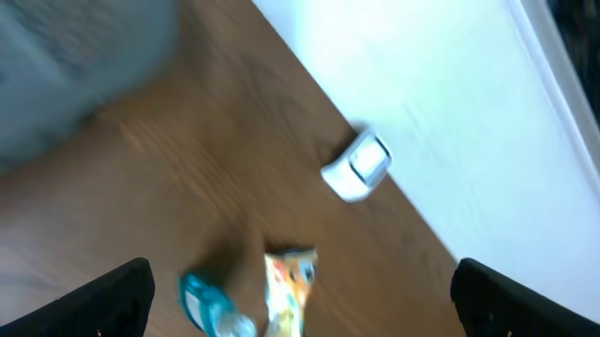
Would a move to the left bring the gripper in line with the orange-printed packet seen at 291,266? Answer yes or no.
yes
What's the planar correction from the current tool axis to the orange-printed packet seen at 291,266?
left: 1.9 cm, then down: 28.4 cm
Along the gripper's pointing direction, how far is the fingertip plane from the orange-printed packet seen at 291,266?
~29.9 cm
